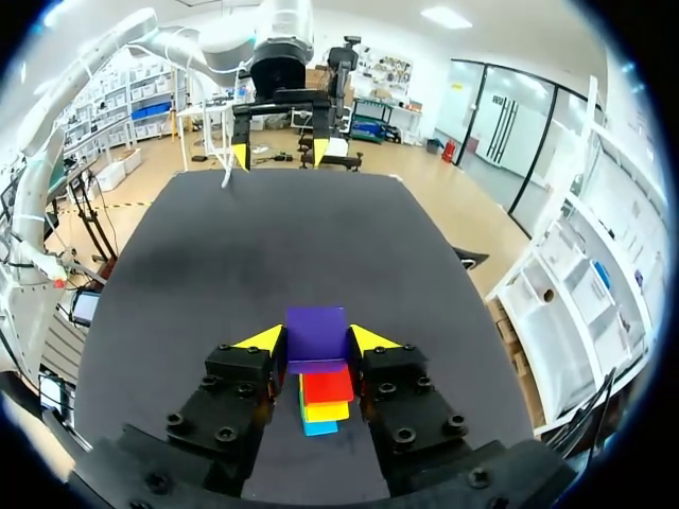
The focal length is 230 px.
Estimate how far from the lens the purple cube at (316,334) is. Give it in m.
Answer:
0.102 m
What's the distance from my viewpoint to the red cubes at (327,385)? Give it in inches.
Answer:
5.6 in
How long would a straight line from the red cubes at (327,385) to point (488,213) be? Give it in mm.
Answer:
3241 mm
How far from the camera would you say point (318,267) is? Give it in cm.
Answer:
35.0 cm
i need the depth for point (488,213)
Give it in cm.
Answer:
243.3 cm
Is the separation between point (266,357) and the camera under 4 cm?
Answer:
no
